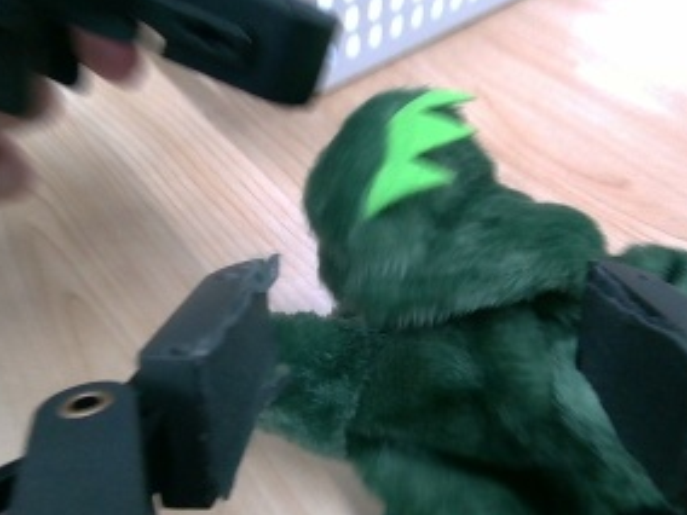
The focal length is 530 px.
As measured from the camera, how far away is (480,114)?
0.904 ft

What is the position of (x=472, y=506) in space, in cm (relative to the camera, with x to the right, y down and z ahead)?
(3.5, 6.8, 13.9)

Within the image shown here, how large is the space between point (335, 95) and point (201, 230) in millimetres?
110

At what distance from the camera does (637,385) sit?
0.237ft

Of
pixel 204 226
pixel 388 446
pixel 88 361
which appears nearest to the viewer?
pixel 388 446

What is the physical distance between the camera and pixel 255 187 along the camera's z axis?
259 millimetres

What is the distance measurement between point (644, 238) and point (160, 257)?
211mm

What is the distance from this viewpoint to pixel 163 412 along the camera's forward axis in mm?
67

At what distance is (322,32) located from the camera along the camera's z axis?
0.133m

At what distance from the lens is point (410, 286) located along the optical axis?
0.432ft

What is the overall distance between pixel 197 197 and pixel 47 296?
76mm

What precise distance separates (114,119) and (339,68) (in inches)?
5.02

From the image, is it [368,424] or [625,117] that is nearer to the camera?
[368,424]

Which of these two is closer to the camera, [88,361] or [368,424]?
[368,424]

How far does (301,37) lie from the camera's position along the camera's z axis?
0.435ft

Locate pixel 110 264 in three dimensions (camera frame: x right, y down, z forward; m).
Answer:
(-0.101, 0.003, 0.238)

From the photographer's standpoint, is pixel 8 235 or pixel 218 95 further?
pixel 218 95

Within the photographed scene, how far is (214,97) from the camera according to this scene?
1.001 feet

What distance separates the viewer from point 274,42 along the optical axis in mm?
133

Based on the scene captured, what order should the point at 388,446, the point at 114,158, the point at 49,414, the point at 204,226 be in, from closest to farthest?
the point at 49,414, the point at 388,446, the point at 204,226, the point at 114,158

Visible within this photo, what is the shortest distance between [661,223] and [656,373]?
18.5 centimetres

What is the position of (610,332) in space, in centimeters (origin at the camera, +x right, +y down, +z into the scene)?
(4.2, 1.2, 7.8)

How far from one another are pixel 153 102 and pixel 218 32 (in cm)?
19.4
